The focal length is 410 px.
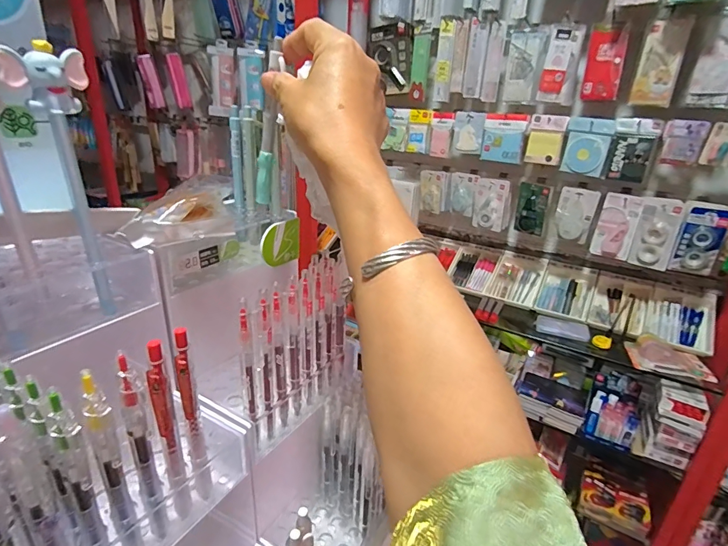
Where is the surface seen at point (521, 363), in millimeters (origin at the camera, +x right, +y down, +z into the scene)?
(480, 275, 1234)

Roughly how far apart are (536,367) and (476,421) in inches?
47.13

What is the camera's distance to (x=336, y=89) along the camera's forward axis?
0.819 feet

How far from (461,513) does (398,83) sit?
4.064ft

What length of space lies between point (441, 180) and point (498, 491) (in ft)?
3.655

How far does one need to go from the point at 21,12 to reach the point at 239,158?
0.602ft

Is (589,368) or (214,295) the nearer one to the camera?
(214,295)

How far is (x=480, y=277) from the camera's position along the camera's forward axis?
1.280m

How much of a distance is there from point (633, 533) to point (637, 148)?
986mm

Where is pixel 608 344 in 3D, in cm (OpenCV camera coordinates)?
(60.2, 17.7, 99.9)

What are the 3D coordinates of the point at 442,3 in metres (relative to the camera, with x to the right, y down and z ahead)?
(0.208, -0.714, 1.073)

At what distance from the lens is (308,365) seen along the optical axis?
361 millimetres

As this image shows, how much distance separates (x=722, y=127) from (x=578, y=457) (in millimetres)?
994

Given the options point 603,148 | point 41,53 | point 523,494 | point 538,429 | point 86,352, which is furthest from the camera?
point 538,429

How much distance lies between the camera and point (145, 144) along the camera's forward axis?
2021 millimetres

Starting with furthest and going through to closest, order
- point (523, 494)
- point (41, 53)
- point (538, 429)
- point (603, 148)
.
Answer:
point (538, 429) > point (603, 148) > point (41, 53) > point (523, 494)

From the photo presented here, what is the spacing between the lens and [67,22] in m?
1.768

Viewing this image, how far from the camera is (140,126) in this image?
1.946m

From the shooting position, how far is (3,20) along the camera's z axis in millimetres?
245

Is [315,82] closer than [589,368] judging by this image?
Yes

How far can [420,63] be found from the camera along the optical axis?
114.2 centimetres

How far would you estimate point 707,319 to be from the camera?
1022 millimetres
